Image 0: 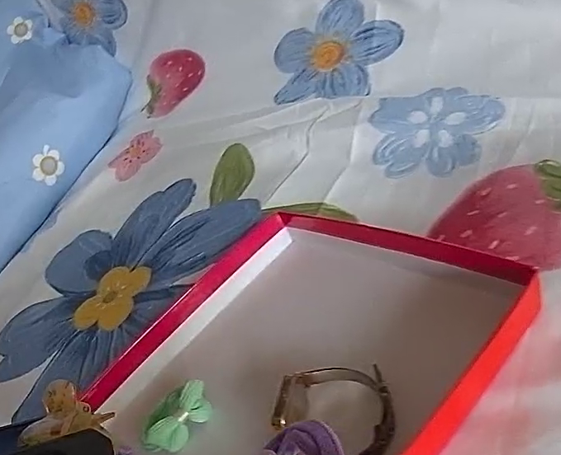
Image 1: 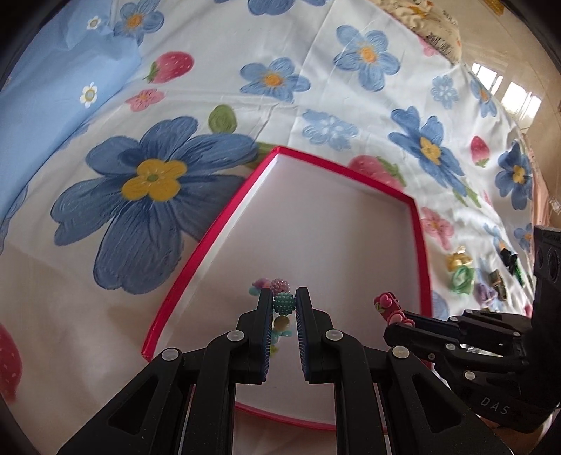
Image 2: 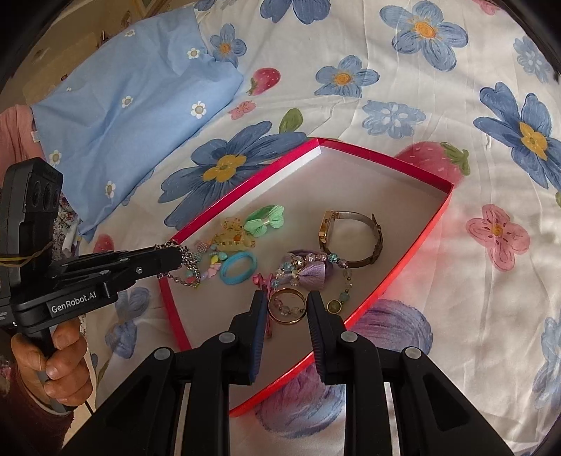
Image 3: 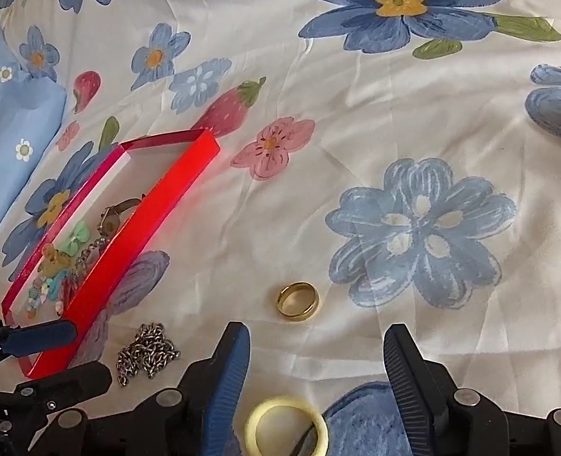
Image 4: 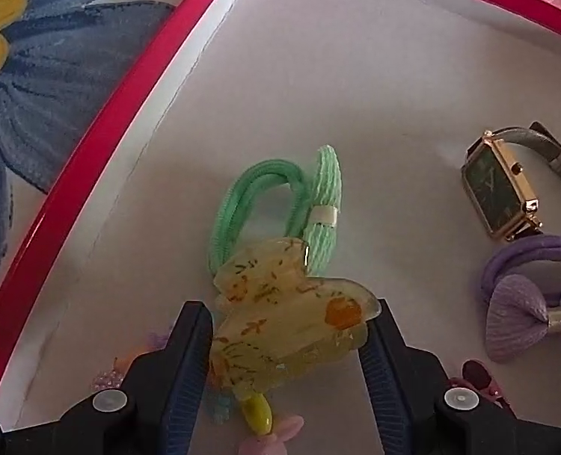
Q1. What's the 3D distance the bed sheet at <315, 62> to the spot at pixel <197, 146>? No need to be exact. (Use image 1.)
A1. 33 centimetres

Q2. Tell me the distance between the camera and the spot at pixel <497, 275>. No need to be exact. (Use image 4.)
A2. About 14 centimetres.

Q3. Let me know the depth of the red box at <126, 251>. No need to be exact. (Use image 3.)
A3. That's 28 centimetres.

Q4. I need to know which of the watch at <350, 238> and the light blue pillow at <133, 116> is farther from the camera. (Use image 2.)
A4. The light blue pillow is the farther one.

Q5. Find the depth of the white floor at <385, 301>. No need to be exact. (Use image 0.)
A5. Close to 29 centimetres.

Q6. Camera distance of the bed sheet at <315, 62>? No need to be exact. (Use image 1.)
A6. 35 centimetres or so.

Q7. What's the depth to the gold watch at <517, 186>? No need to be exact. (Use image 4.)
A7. It's 14 centimetres away.

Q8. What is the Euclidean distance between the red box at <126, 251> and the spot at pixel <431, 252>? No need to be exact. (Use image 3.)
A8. Just about 24 centimetres.

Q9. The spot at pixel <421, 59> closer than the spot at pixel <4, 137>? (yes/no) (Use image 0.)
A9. yes

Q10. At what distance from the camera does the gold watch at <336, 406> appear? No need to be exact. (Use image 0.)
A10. Estimated at 25 centimetres.

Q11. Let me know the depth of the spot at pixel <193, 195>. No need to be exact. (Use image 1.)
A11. Around 22 centimetres.

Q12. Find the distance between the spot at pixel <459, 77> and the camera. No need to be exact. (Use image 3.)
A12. It's about 26 centimetres away.

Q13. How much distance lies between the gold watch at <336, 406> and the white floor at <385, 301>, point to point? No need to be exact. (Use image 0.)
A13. The distance is about 7 centimetres.

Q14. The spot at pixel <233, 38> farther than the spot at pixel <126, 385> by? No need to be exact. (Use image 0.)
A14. 26 centimetres behind.

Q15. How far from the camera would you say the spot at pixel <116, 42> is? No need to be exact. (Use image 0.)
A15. 70 centimetres or so.

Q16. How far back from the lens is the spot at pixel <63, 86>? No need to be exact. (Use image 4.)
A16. Around 16 centimetres.

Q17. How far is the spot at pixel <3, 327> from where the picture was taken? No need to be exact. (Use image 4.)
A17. 11 centimetres.

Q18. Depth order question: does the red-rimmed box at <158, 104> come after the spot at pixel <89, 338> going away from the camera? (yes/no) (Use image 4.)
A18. yes

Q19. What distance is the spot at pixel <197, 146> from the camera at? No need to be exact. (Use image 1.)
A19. I'd say 26 centimetres.

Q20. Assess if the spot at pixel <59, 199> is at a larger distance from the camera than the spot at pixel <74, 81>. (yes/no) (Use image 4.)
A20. no

